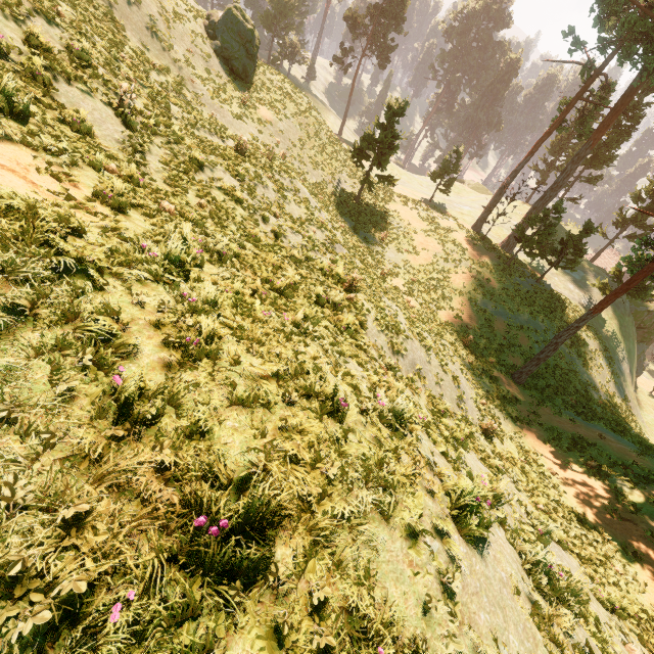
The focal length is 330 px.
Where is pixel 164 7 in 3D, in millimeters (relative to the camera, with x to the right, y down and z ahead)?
(-9400, -18417, 18859)

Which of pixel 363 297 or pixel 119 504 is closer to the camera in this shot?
pixel 119 504

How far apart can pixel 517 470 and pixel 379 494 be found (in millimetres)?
13974

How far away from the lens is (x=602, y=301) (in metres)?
17.7

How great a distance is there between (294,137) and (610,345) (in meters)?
35.0

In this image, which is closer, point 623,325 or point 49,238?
point 49,238

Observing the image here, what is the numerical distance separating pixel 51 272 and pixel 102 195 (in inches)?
133

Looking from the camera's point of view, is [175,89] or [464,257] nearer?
[175,89]

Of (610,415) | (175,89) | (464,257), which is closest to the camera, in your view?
(175,89)

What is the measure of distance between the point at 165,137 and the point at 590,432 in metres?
24.8

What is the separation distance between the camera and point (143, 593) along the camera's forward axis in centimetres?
164

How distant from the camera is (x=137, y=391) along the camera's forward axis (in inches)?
97.0

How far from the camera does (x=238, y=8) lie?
22609mm

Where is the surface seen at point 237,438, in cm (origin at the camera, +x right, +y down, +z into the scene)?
(-71, 89, 260)

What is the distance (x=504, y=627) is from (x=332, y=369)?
316 centimetres

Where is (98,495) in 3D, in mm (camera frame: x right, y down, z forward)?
(-1281, 943, 1834)

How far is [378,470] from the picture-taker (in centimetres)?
306

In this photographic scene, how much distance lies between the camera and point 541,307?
2753cm

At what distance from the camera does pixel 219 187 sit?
445 inches

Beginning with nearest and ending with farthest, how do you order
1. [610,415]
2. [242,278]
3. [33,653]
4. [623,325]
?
[33,653], [242,278], [610,415], [623,325]

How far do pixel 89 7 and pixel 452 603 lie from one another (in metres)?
22.7

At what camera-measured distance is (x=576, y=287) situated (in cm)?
3512

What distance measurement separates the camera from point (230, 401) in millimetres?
2762
